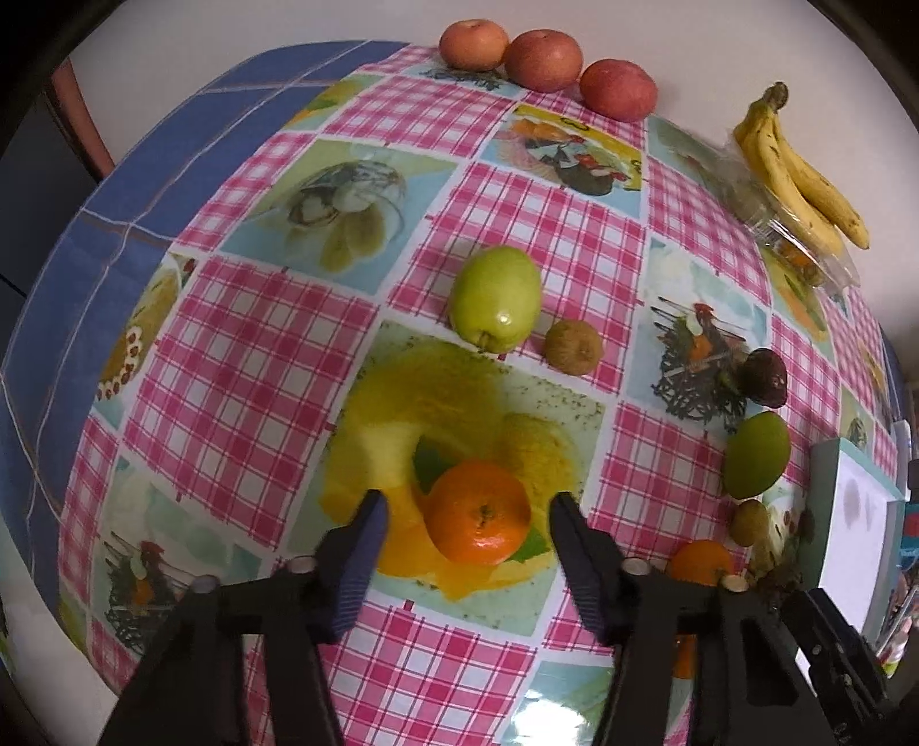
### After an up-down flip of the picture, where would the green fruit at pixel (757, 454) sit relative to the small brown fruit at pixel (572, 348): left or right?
Right

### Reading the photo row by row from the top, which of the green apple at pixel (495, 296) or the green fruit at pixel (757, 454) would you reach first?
The green apple

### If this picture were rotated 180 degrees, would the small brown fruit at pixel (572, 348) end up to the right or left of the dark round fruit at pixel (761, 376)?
Right

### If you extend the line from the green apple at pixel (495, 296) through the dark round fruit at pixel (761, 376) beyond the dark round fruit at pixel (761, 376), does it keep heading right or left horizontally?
Right

